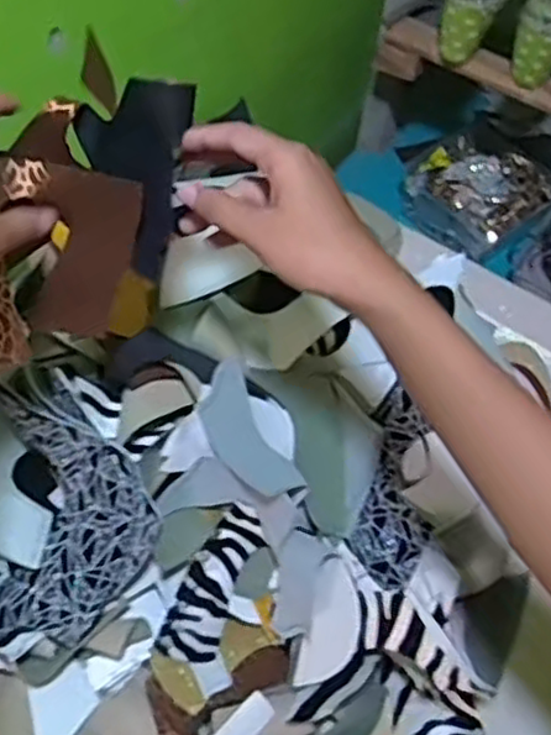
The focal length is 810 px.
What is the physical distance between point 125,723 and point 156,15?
0.563 metres

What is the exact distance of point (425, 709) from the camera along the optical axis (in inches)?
25.80

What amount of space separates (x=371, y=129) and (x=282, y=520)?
0.724m

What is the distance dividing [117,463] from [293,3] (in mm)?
569

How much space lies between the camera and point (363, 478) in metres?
0.641

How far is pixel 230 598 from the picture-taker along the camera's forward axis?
625 millimetres

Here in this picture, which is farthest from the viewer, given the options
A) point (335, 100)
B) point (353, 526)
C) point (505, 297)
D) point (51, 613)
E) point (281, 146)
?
point (335, 100)

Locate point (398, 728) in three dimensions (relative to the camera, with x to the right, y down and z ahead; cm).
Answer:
(9.4, 27.9, 65.7)

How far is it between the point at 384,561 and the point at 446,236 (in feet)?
1.816

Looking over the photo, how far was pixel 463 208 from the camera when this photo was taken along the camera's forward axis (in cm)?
103.5

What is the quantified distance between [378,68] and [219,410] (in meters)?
0.618

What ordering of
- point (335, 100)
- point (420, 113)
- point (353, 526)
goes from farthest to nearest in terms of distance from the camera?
point (420, 113) > point (335, 100) > point (353, 526)

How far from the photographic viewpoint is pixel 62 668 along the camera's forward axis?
574 millimetres

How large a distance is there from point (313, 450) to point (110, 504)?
164 mm

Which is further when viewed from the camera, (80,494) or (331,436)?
(331,436)

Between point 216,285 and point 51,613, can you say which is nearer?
point 51,613

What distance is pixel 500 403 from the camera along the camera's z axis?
1.314 feet

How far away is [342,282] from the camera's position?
405mm

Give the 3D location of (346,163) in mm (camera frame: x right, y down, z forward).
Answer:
(102, -297, 1174)

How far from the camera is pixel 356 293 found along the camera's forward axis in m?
0.405

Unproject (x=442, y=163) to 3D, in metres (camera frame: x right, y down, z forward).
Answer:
(0.225, -0.277, 1.106)

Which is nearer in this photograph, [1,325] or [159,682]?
[1,325]

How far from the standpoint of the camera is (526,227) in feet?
3.449
